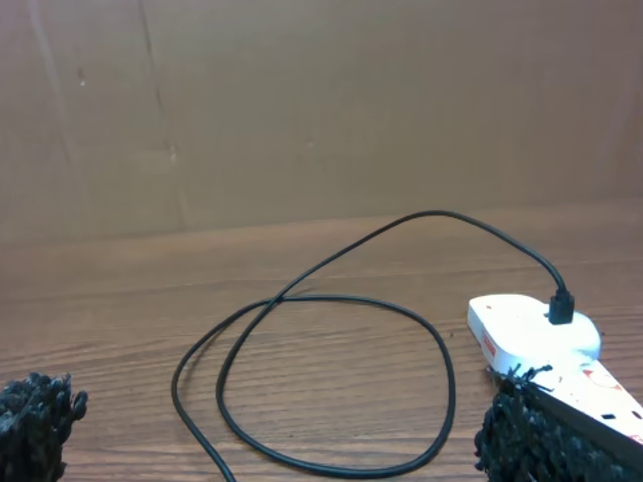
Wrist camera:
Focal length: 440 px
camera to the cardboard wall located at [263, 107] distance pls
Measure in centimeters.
57.4 cm.

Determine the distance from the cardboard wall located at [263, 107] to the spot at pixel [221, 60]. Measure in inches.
3.1 in.

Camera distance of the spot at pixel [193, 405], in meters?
0.332 m.

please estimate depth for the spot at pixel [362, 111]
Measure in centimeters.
58.4 cm.

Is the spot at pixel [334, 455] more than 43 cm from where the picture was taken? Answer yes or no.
No.

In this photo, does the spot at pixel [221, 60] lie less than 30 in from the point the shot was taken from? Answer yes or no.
Yes.

